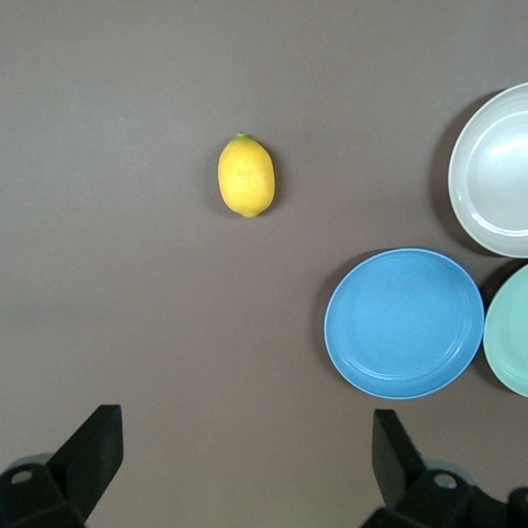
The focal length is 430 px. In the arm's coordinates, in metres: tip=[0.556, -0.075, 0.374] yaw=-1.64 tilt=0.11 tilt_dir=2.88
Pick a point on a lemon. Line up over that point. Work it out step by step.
Lemon: at (245, 171)
Going straight down, the gripper lands at: (273, 260)
Offset right in the picture ≈ -0.026 m
Offset up in the picture ≈ 0.107 m
Picture right, in the arm's axes = (cos(yaw), sin(yaw)) = (cos(-1.64), sin(-1.64)) = (-0.069, -0.998)
Picture up, in the arm's axes = (-sin(yaw), cos(yaw)) = (0.998, -0.069)
Move = offset right × picture right + offset up × picture up = -0.026 × (-0.069, -0.998) + 0.107 × (0.998, -0.069) = (0.109, 0.019) m
Target = tip + move = (0.556, -0.075) + (0.109, 0.019) = (0.665, -0.056) m
Length of the move = √(0.109² + 0.019²) = 0.111 m
Lined up already (within 0.02 m)? 0.111 ≥ 0.02, so no
